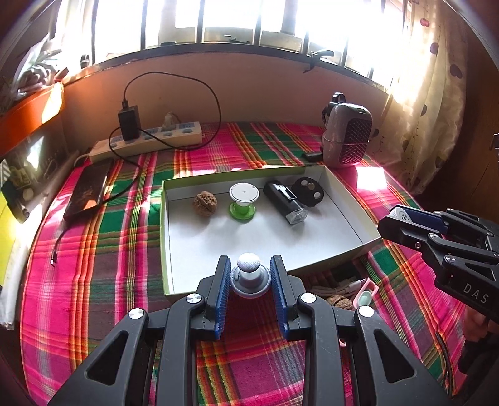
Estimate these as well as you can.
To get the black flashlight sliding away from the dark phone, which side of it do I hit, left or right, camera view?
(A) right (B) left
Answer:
B
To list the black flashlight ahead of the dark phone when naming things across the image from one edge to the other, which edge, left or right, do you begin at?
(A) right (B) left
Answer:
A
